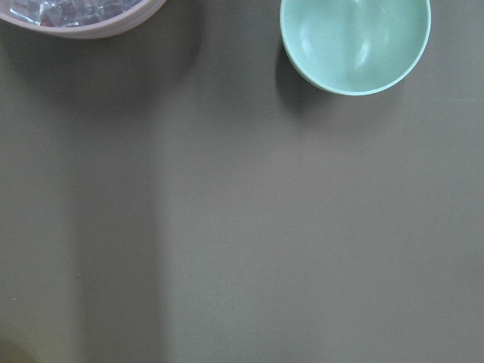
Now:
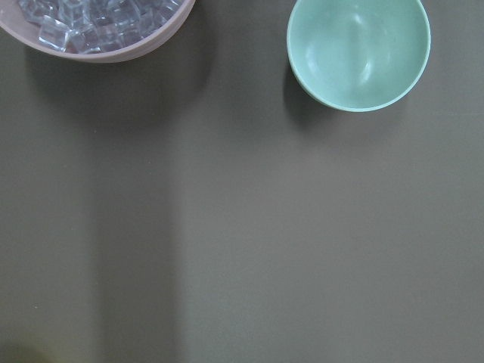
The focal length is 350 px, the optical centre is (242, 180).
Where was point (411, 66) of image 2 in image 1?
[410, 48]
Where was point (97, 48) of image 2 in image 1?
[76, 23]
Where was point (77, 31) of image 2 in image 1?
[53, 3]
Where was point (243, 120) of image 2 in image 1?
[233, 103]
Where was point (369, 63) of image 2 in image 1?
[366, 44]
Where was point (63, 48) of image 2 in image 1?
[37, 22]
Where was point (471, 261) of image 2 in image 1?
[464, 251]
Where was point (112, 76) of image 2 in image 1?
[93, 54]
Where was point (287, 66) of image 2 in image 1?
[280, 47]
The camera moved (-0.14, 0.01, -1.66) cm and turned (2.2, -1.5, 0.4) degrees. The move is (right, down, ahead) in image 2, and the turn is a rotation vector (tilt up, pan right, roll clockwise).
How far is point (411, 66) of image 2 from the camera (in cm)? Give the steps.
Same point in image 1: (410, 48)
Lens distortion: small
Corrected for the turn = (410, 48) rotated by (-2.2, 1.5, -0.4) degrees = (418, 60)
Parallax in x = 418 − 411 = 7 px, too small to triangulate
Depth by eye ≈ 33.8 cm
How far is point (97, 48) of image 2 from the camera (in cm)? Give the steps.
Same point in image 1: (76, 23)
Lens distortion: small
Corrected for the turn = (76, 23) rotated by (-2.2, 1.5, -0.4) degrees = (89, 42)
Parallax in x = 89 − 97 = -8 px, too small to triangulate
Depth by eye ≈ 32.0 cm
